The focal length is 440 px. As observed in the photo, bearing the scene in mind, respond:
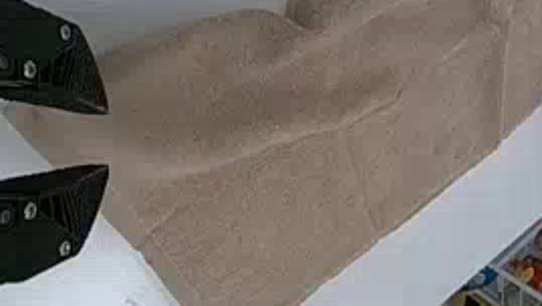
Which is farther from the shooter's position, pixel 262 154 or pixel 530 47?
pixel 530 47

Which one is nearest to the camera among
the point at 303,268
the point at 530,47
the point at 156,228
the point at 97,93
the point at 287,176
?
the point at 97,93

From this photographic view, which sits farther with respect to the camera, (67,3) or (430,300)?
(430,300)

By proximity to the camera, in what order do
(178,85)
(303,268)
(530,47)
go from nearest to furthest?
1. (178,85)
2. (303,268)
3. (530,47)

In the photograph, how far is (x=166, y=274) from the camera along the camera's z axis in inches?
13.69

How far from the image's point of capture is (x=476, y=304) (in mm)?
2282

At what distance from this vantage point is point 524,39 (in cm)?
47.0

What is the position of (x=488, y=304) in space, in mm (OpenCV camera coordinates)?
(1082, 757, 2232)

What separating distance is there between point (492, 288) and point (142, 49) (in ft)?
6.524

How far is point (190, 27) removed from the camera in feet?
0.900

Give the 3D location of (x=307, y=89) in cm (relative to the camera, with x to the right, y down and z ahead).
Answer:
(2.8, -5.0, 34.1)

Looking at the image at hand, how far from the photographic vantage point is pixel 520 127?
0.538 m

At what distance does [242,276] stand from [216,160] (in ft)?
0.431

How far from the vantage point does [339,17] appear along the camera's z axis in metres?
0.329

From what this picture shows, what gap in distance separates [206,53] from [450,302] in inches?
98.16

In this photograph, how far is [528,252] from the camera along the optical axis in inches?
68.02

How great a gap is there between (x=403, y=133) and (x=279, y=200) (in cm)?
14.4

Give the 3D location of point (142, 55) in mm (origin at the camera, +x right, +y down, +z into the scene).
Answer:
(-79, -60, 264)

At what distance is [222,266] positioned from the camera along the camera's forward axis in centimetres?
37.6

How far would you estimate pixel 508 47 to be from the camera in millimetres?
462

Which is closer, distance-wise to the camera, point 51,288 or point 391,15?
point 51,288

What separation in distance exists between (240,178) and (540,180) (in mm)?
477

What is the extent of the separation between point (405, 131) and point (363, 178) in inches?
2.44
